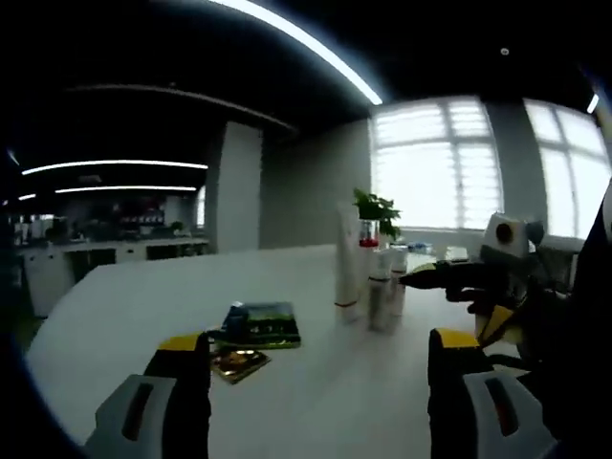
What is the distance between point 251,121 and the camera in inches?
110.07

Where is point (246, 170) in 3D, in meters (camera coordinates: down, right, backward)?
(-1.083, -1.061, -2.848)

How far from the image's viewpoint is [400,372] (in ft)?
0.578

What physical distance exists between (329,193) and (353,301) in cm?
284.4

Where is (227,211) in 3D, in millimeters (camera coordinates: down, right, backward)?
(-424, -1261, -2681)

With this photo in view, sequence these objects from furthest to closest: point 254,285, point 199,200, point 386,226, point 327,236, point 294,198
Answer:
point 199,200 → point 294,198 → point 327,236 → point 386,226 → point 254,285

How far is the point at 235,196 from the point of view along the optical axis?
2.762 metres

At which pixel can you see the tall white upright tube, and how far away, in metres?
(345, 260), 0.300 metres

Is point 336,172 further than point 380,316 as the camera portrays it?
Yes

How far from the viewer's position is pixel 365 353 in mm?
224

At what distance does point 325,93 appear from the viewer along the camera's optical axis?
240.2 centimetres

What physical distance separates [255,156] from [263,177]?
1.109 meters

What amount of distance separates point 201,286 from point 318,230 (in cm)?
275.2

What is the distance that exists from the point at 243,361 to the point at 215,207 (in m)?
2.835

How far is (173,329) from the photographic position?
9.36 inches

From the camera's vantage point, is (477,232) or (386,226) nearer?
(386,226)

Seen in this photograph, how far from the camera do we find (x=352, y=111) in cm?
268.7

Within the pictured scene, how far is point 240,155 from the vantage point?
2744 mm
